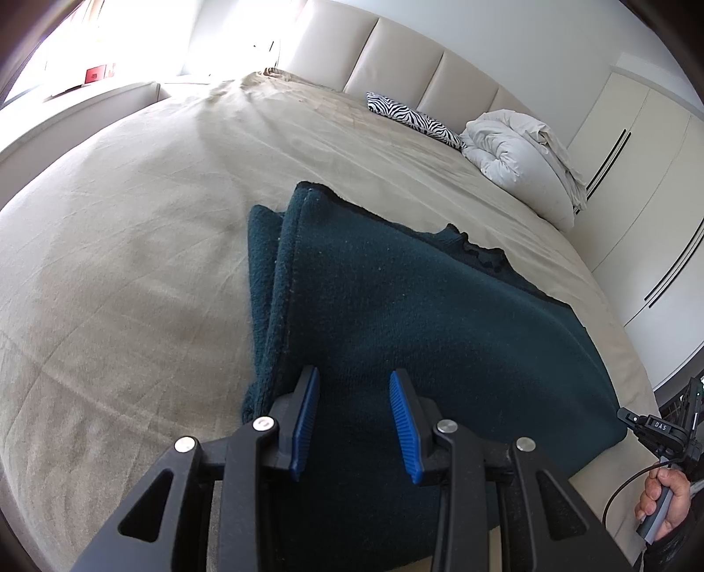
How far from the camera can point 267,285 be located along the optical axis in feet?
0.461

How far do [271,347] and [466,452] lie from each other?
0.288 feet

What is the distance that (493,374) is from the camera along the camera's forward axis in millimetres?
166

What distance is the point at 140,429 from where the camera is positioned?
7.7cm

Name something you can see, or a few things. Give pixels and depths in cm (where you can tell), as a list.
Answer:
- beige bed sheet (132,247): 12.7 cm
- bunched white duvet (524,154): 86.0 cm
- sill (88,84)
- padded headboard (396,49)
- zebra-print cushion (416,115): 118.0 cm
- dark teal knitted garment (418,317): 16.6 cm

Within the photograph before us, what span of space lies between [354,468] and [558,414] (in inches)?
8.01

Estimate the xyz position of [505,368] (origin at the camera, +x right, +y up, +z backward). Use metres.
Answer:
(0.115, -0.049, -0.174)

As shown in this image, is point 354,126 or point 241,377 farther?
point 354,126

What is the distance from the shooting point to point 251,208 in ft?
0.652

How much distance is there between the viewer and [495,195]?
0.788m

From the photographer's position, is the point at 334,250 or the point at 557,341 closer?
the point at 334,250

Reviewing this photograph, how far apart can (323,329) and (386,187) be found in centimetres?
28.3

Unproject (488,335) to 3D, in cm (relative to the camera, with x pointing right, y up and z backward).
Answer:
(10.5, -2.5, -18.8)

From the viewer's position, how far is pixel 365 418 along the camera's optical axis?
11.7 cm

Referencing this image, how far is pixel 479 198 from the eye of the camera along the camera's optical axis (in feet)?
1.948

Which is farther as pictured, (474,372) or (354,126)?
(354,126)

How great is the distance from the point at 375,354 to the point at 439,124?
1.602 m

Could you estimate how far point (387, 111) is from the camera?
114.1 cm
